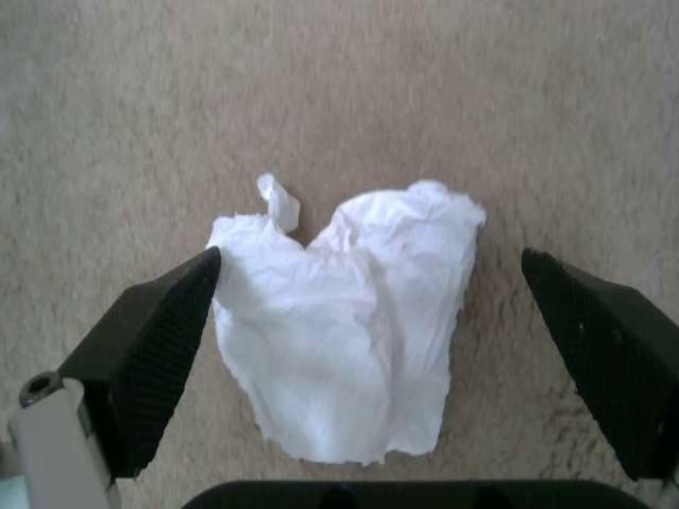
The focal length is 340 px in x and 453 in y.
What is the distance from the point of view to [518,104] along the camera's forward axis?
0.157 metres

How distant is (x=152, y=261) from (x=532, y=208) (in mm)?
179

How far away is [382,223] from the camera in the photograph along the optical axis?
12.4 cm

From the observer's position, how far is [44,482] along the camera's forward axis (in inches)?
2.33

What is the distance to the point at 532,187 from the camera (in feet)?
0.511

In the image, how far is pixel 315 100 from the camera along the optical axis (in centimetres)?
16.2

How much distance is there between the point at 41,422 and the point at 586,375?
0.124 m

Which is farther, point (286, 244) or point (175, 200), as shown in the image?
point (175, 200)

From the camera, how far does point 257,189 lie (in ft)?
0.540

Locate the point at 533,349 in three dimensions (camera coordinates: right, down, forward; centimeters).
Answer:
(8.1, 3.0, 14.5)

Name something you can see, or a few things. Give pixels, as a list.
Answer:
- crumpled white tissue [347,325]

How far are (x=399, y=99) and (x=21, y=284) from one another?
0.198m

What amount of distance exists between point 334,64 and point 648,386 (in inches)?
5.61

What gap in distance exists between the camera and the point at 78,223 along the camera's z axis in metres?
0.171

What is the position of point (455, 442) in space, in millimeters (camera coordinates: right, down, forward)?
(52, 65, 158)

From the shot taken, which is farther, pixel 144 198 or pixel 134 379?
pixel 144 198

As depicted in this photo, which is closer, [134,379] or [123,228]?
[134,379]

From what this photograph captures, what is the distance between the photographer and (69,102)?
175mm
